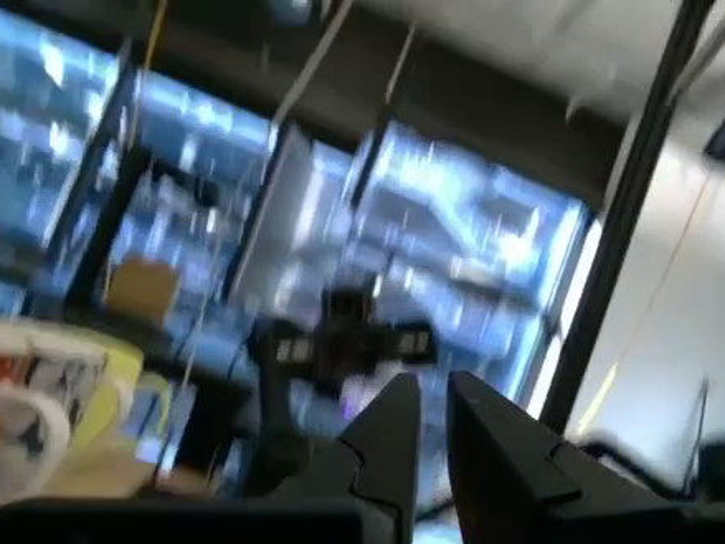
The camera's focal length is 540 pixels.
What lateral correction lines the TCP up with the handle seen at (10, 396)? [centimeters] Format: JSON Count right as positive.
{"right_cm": -19.1}

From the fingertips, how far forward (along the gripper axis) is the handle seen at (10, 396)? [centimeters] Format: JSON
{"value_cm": 12.8}

